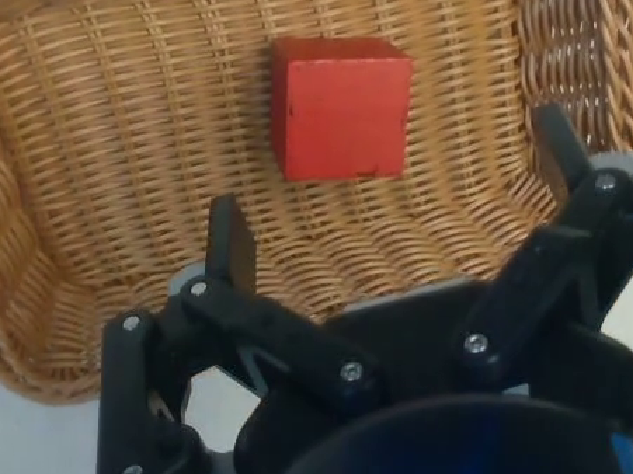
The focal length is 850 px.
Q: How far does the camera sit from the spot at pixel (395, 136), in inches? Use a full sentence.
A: Relative to the camera, the spot at pixel (395, 136) sits at a depth of 14.3in.
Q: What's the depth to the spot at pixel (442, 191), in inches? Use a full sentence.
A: As far as I can tell, the spot at pixel (442, 191) is 17.1in from the camera.
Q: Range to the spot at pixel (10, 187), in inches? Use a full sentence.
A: The spot at pixel (10, 187) sits 15.3in from the camera.
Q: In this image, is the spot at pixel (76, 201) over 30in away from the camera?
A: No.
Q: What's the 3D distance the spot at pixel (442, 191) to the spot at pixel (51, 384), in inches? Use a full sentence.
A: The straight-line distance between the spot at pixel (442, 191) and the spot at pixel (51, 384) is 8.3in.
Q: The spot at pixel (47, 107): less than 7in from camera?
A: No.
